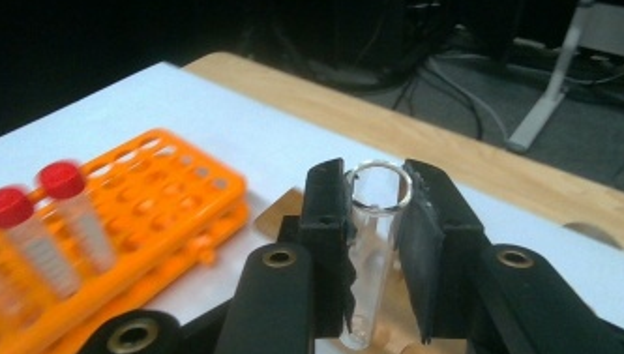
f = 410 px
Distance from camera: which is greater, the spot at 45,347 or the spot at 289,25? spot at 289,25
From this vantage point, how far off is the spot at 128,4 in cm? Just the number. 117.3
Are the camera and the spot at 458,248 separated by more than 11cm? No.
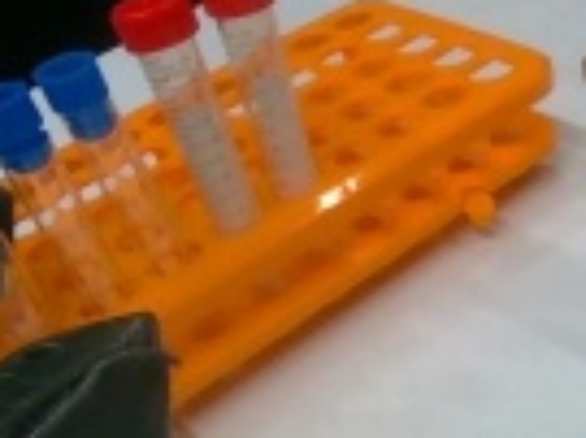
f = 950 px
Distance from camera: which is greater, the spot at 527,2 or the spot at 453,140? spot at 527,2
From this vantage point, how far off is the spot at 436,323 in cm? Just the number. 31.9
Are the camera and the spot at 184,370 separated by more than 20cm? Yes.
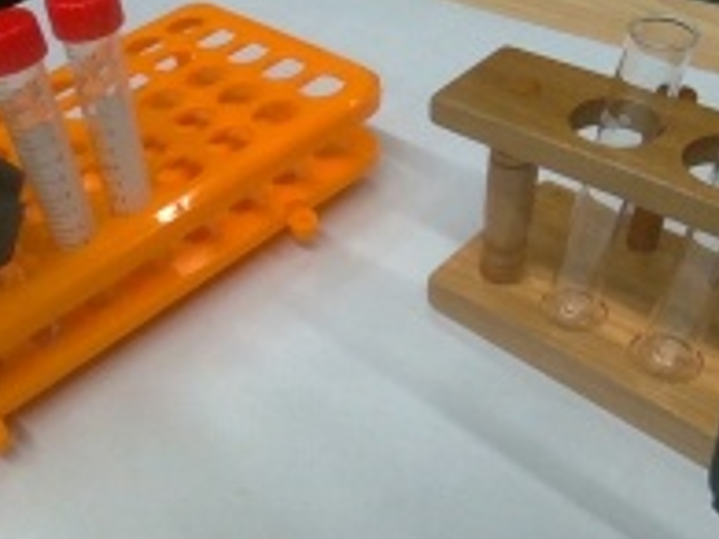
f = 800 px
Distance from camera: which is greater, the spot at 521,238 or the wooden rack at 683,145? spot at 521,238
From this vantage point, how far off is the spot at 672,470 in cm? Just the number. 23.7
Are the camera and the spot at 374,311 separated by more than 10cm? Yes.
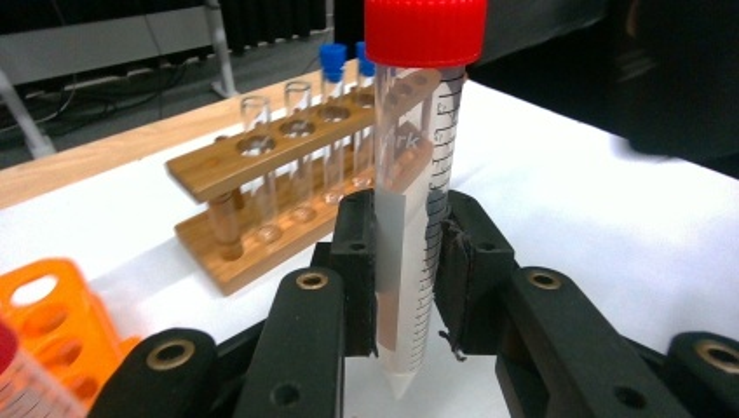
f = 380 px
Distance from camera: which is greater, the spot at 326,26 or the red-capped tube at 415,199? spot at 326,26
From this vantage point, how far off is the spot at 380,75 in cm? Just the number. 6.4
Are the camera and the spot at 492,131 separated by more than 70cm? No.
